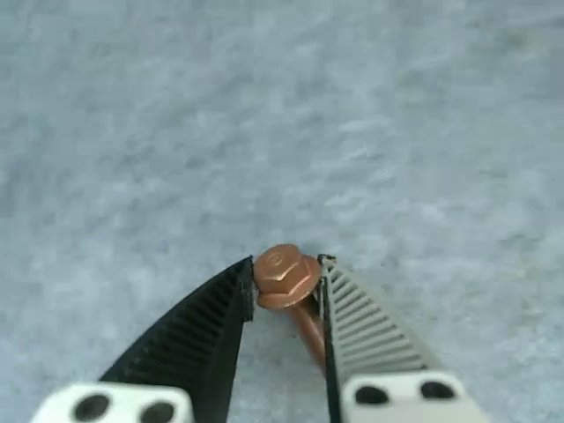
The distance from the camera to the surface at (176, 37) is 9.8 centimetres.
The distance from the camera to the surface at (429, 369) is 8.2 centimetres.
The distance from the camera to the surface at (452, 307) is 13.7 centimetres.
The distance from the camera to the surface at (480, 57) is 9.8 centimetres.
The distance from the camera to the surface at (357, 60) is 9.9 centimetres.
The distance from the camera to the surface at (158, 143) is 11.1 centimetres.
